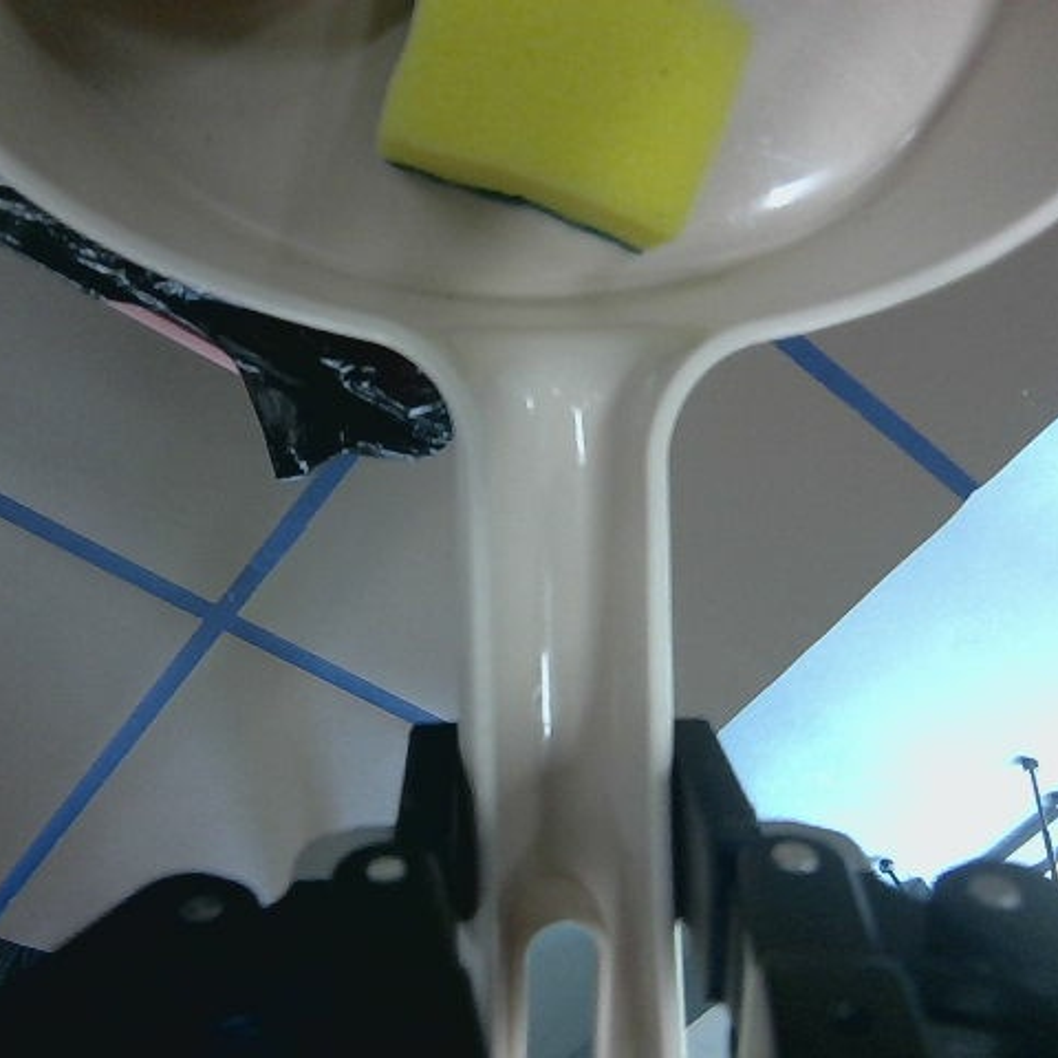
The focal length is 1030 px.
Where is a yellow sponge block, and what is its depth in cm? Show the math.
Position in the image: (565, 111)
Edge pixels: (408, 35), (722, 140)
Size in pixels = sqrt((722 - 408)^2 + (140 - 35)^2) = 331 px
Real size: about 5.7 cm
Distance from the camera = focal length * real size / size in pixels = 1030 * 5.7 / 331 = 17.7 cm
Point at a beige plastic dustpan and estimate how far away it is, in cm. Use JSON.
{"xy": [560, 532], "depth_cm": 15.0}
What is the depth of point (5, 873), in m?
0.504
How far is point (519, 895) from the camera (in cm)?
14.3
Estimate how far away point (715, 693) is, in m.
0.498
